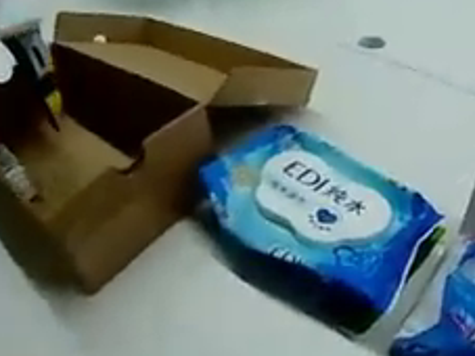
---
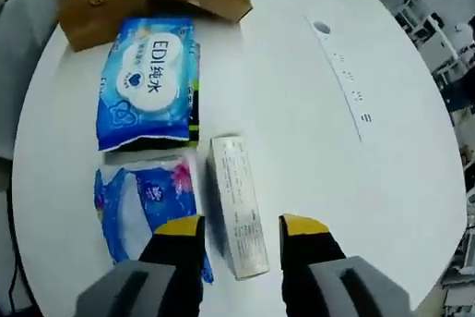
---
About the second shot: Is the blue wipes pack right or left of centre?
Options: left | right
left

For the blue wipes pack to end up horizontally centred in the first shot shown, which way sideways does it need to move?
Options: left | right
left

